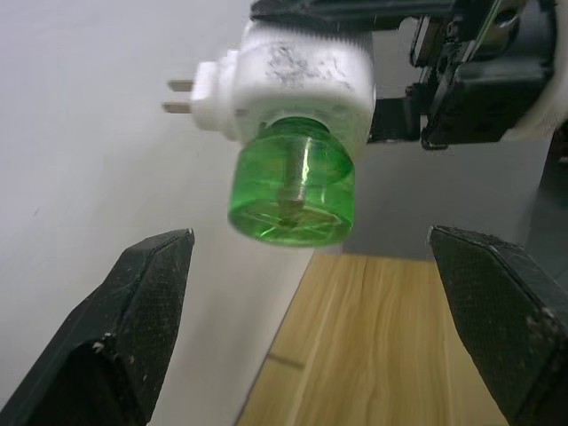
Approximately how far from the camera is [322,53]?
0.10 m

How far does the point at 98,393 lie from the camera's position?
0.198 feet

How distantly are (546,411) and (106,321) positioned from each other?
80 millimetres

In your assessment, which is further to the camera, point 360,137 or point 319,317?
point 319,317

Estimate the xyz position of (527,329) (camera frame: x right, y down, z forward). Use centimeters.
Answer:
(4.5, 2.2, 6.4)

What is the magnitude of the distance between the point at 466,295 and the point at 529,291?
0.061ft

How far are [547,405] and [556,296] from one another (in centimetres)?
1.9

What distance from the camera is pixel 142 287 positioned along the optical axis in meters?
0.07

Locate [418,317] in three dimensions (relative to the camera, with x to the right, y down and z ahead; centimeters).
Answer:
(18.8, 14.7, 48.2)

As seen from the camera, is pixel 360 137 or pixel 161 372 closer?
pixel 161 372

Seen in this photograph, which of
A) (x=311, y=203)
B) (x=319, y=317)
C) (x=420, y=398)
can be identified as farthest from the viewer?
(x=319, y=317)

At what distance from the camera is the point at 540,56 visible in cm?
11.2

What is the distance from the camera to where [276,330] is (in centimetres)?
54.3

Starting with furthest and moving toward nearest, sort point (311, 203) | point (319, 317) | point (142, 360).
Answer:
point (319, 317)
point (311, 203)
point (142, 360)

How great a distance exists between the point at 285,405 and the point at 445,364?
192mm

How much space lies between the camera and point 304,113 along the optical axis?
10.9 centimetres

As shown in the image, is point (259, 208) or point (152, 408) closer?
point (152, 408)

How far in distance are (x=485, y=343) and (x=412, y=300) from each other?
476 mm

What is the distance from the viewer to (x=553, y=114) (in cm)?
12.0

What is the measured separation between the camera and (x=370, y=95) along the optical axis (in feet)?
0.36

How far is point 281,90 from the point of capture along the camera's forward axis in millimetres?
103

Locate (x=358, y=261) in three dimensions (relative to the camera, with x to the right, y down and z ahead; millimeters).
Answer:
(135, 88, 622)

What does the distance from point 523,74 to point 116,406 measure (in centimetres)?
14.5
